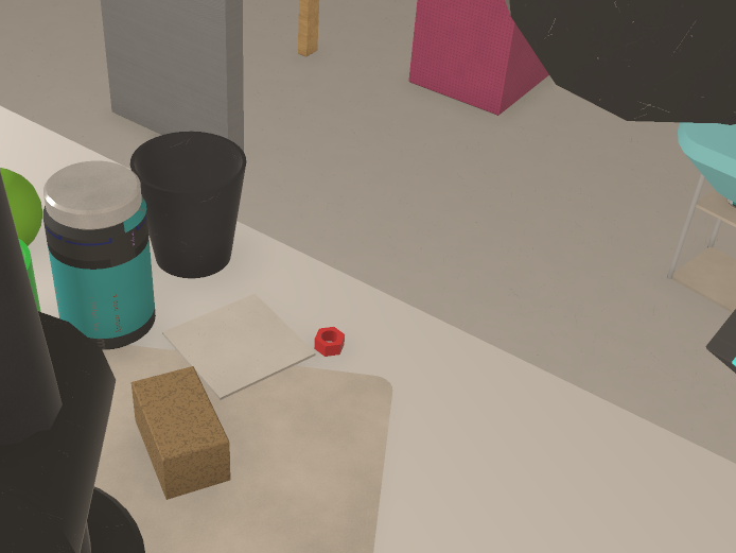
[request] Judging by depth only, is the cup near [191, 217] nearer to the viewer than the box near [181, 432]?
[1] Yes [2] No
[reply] [2]
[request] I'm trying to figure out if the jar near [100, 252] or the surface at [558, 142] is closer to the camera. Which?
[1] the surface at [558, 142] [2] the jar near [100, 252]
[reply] [2]
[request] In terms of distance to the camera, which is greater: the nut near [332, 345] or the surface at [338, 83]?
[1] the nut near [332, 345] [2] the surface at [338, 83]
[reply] [2]
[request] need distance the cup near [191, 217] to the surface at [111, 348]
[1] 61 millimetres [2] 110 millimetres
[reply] [2]
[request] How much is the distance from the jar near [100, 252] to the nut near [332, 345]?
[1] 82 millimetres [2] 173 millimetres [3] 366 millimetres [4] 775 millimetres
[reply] [2]
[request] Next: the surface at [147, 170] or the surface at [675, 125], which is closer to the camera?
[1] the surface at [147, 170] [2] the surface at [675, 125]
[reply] [1]
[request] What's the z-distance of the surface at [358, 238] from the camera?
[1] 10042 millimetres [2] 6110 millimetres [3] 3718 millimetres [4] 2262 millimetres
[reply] [4]
